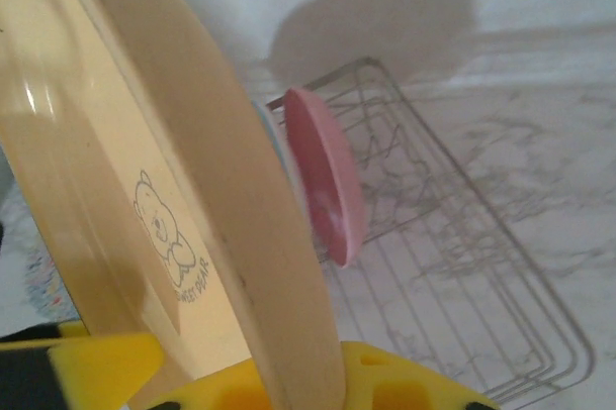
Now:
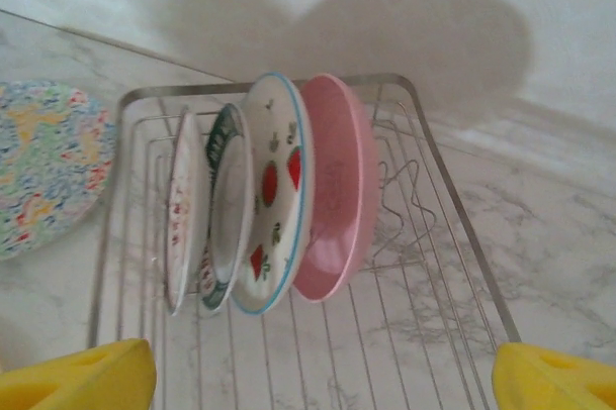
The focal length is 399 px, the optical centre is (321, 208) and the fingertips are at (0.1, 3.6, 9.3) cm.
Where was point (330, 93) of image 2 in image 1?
[296, 102]
